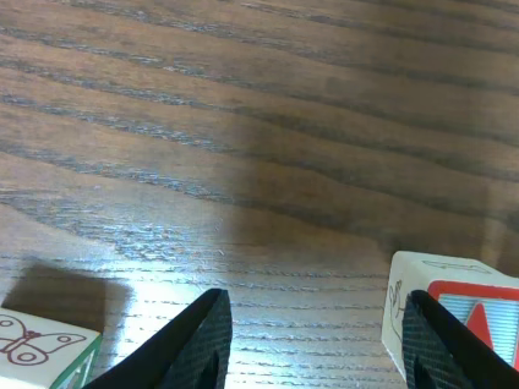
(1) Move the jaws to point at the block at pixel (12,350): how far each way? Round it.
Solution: Move 7 cm to the left and 1 cm down.
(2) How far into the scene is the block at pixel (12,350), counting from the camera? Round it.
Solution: Looks like 10 cm.
